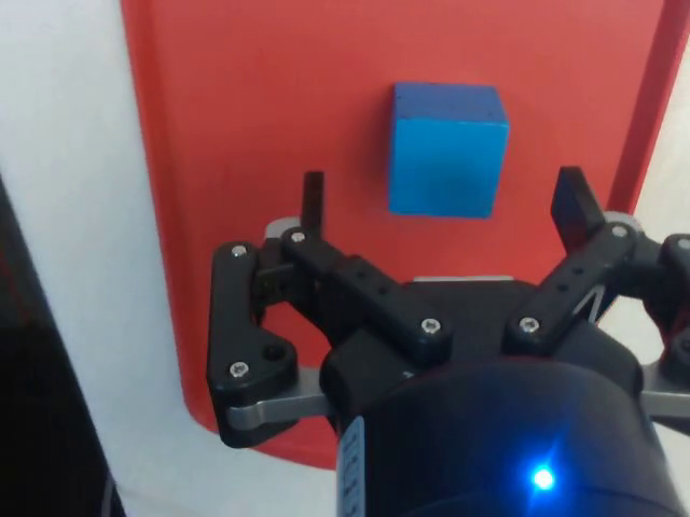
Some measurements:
Operator: Compare the red tray with the blue block: which one is closer to the camera?
Robot: I'd say the blue block.
Operator: Let's figure out how wide the blue block is.
Robot: About 45 mm, judging by the image.
Operator: How far off is the red tray seen at 260,92 from the blue block seen at 449,142?
Robot: The distance is about 119 mm.
